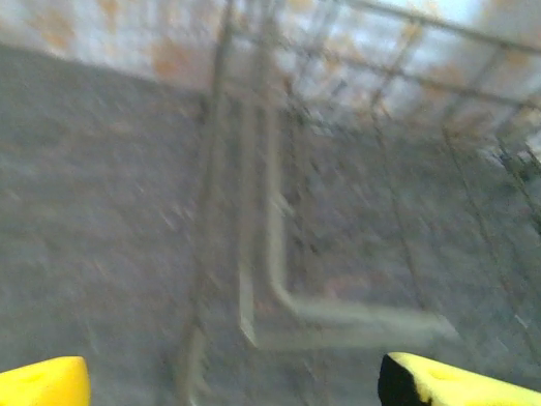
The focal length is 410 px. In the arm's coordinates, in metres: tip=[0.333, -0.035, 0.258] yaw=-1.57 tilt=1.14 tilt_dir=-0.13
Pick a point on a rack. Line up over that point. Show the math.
Rack: at (246, 213)
Where the gripper would land: below the image
Error right in the image: about 0.080 m
Error up in the image: about 0.256 m
Image right, in the arm's axes = (cos(yaw), sin(yaw)) = (cos(-1.57), sin(-1.57)) = (0.001, -1.000)
Image up, in the arm's axes = (-sin(yaw), cos(yaw)) = (1.000, 0.001)
Move = error right * image right + error up * image up = 0.080 * (0.001, -1.000) + 0.256 * (1.000, 0.001) = (0.256, -0.080) m
New position = tip + move = (0.333, -0.035) + (0.256, -0.080) = (0.589, -0.115) m
Distance to move = sqrt(0.256^2 + (-0.080)^2) = 0.268 m
Lined up already (within 0.02 m)? 0.268 >= 0.02, so no
